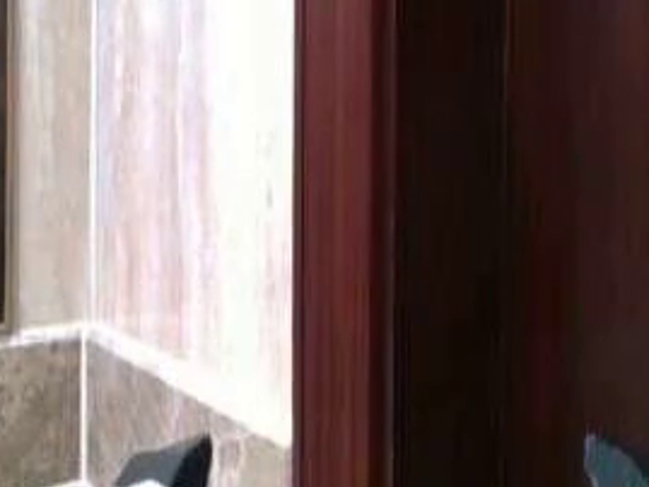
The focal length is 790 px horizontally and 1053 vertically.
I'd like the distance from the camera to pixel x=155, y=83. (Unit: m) 0.669 meters.
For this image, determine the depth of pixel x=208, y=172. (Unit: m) 0.599 meters.
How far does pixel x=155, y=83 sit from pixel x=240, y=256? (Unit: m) 0.173 meters.
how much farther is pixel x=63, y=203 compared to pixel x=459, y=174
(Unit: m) 0.294 meters.
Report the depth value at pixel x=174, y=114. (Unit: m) 0.642 meters.
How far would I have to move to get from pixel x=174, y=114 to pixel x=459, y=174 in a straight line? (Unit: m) 0.270 meters.
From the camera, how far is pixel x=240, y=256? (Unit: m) 0.564 meters.
